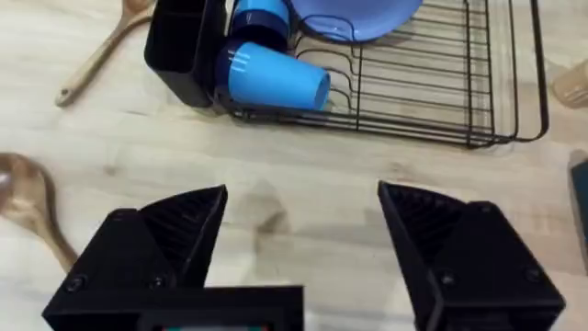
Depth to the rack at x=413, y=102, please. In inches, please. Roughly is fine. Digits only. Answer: 19
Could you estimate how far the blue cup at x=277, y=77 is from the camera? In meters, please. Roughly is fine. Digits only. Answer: 0.37
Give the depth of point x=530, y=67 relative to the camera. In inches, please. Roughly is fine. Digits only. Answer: 20
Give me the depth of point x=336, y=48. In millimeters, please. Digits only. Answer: 500
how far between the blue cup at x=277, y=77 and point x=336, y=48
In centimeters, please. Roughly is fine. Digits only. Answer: 17
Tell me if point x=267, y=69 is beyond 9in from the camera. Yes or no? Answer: Yes.
